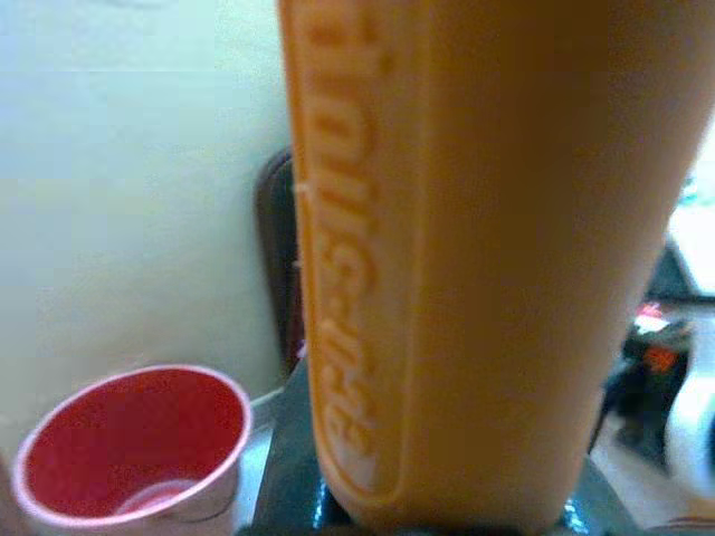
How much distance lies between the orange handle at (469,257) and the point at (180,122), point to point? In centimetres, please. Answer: Approx. 70.1cm.
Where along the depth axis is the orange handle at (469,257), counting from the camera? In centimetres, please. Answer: Approx. 4.6cm.
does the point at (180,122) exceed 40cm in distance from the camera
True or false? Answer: True.
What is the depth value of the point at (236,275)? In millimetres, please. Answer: Approx. 847mm.
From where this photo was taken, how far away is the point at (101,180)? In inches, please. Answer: Approx. 24.4in.
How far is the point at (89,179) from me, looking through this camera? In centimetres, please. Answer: Approx. 60.8cm.
